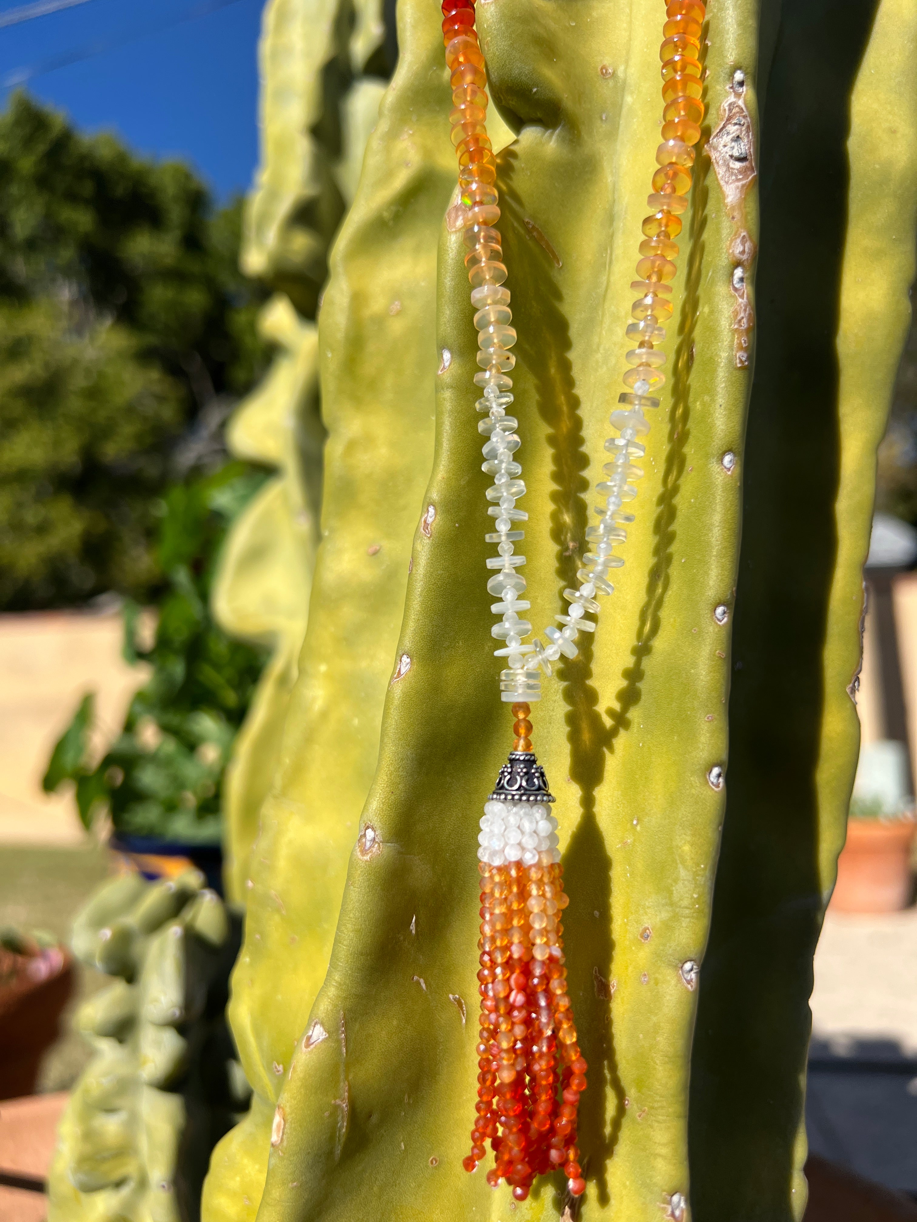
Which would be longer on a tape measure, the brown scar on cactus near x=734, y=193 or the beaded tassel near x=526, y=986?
The beaded tassel.
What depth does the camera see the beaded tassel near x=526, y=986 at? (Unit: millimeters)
It's about 261 millimeters away.
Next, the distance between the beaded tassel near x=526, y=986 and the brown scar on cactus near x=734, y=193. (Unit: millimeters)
It comes to 142 millimeters.
